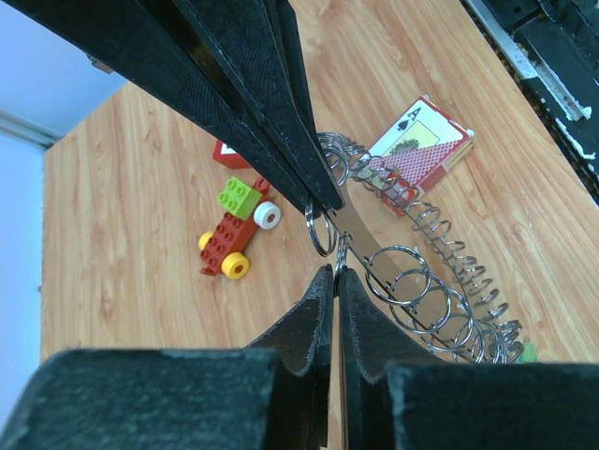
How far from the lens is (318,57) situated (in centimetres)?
47.1

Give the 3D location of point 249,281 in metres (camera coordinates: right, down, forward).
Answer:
(-0.052, 0.060, 0.439)

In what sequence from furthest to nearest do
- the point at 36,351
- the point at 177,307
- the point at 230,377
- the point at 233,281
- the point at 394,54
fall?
1. the point at 36,351
2. the point at 177,307
3. the point at 233,281
4. the point at 394,54
5. the point at 230,377

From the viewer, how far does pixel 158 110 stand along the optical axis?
0.63 metres

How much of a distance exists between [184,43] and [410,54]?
1.162 ft

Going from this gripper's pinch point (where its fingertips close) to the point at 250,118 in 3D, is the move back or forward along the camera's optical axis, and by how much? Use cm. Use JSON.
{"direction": "back", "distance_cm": 3.3}

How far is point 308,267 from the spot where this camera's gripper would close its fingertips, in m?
0.25

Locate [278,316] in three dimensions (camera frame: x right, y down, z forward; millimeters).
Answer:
(-20, 91, 407)

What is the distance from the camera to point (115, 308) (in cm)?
55.2

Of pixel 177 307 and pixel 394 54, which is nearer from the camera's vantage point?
pixel 394 54

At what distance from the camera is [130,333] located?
1.719 feet

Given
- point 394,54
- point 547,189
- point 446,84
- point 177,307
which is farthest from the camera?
point 177,307

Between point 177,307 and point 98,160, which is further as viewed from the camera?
point 98,160

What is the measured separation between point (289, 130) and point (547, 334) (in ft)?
0.85

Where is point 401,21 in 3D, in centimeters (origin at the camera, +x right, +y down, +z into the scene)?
(10.8, -21.6, 41.9)

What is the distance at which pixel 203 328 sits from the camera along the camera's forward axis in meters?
0.46

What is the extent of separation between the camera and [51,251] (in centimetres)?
68.3

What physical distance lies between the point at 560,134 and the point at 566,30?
92 millimetres

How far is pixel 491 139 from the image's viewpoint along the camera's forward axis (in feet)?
1.09

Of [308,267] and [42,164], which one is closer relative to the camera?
[308,267]

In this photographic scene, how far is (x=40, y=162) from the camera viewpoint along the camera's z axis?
0.81 metres

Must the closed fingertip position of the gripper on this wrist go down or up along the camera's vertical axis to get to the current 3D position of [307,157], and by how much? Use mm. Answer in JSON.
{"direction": "up", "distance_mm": 39}

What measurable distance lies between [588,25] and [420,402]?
1.306 feet

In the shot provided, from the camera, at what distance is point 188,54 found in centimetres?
10.3

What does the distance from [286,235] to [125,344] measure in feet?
0.86

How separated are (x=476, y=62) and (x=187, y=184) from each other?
369mm

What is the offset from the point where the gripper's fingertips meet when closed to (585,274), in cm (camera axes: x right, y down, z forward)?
(19.0, 1.6, 12.0)
